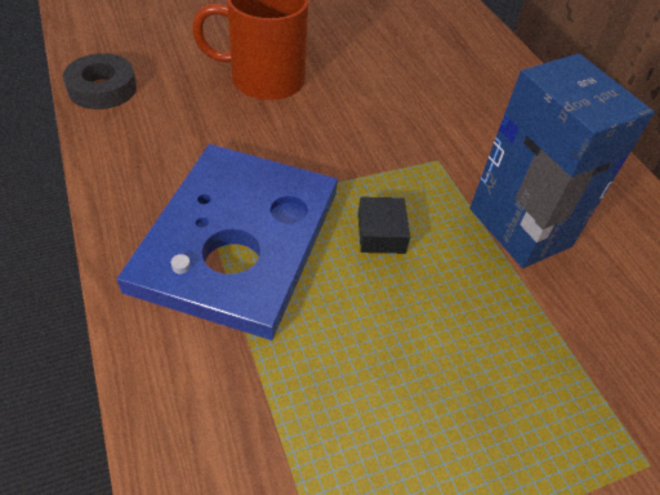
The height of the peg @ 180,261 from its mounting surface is 6 millimeters.
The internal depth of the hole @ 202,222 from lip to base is 5 millimeters.
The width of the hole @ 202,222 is 11 millimeters.
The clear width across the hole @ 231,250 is 45 millimeters.
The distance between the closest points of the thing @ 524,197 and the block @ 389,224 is 63 millimeters.
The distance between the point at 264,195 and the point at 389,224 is 107 millimeters.
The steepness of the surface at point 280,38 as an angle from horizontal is 90 deg.
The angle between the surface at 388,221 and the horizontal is 0 deg.
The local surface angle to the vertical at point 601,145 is 0 deg.
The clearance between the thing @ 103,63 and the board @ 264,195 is 120 millimeters.
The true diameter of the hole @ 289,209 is 31 millimeters.
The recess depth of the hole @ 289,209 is 8 millimeters.
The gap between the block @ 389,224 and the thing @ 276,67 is 171 millimeters.
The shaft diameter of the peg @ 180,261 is 13 millimeters.
